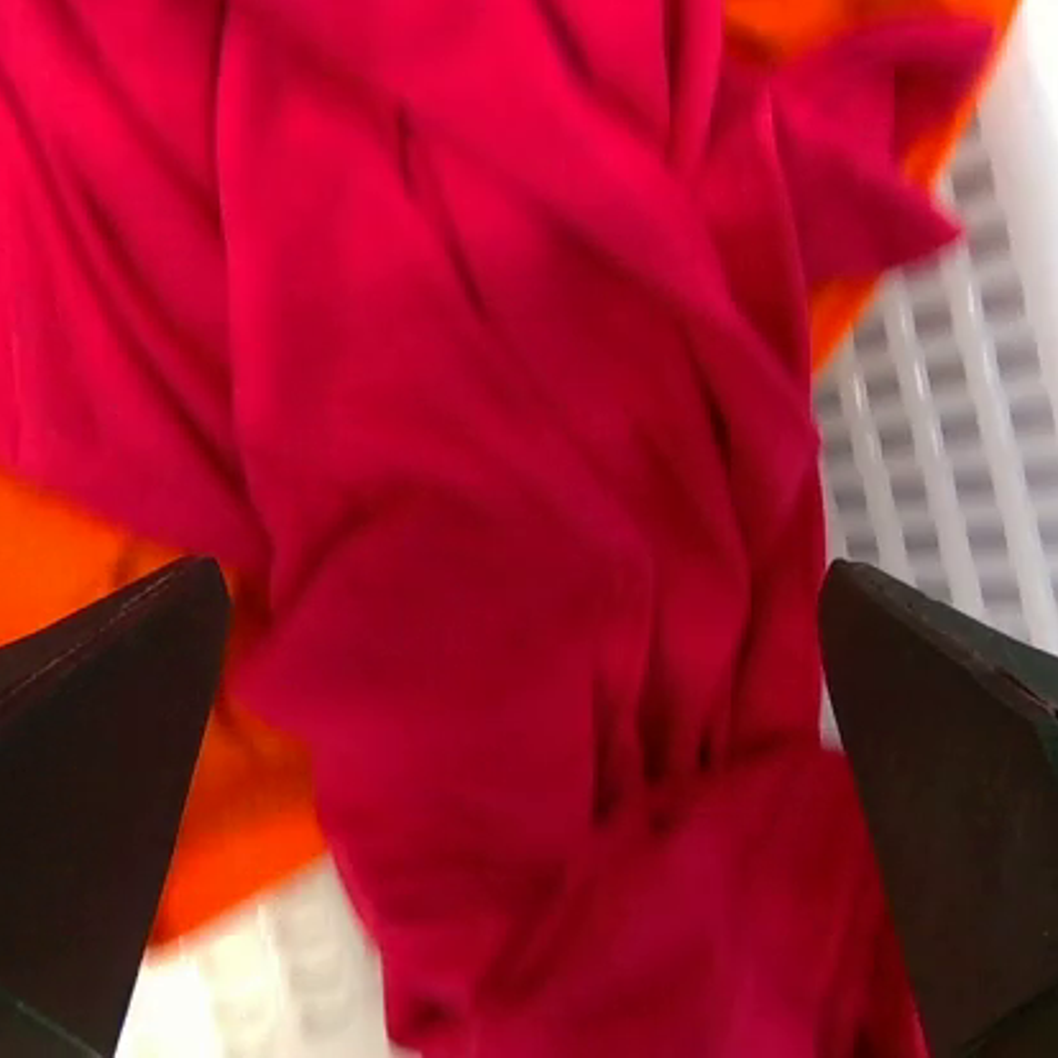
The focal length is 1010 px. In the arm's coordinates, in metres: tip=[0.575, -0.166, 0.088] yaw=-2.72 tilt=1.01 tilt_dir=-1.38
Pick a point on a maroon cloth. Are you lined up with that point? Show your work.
Maroon cloth: pixel (364, 238)
Going straight down, the gripper lands at: (464, 578)
Error right in the image ≈ -0.020 m
Error up in the image ≈ 0.055 m
Image right, in the arm's axes = (cos(yaw), sin(yaw)) = (cos(-2.72), sin(-2.72)) = (-0.912, -0.409)
Image up, in the arm's axes = (-sin(yaw), cos(yaw)) = (0.409, -0.912)
Move = error right × image right + error up × image up = -0.020 × (-0.912, -0.409) + 0.055 × (0.409, -0.912) = (0.041, -0.042) m
Target = tip + move = (0.575, -0.166) + (0.041, -0.042) = (0.616, -0.208) m
Length of the move = √(0.041² + (-0.042)²) = 0.059 m
Lined up (within 0.02 m)? 0.059 ≥ 0.02, so no
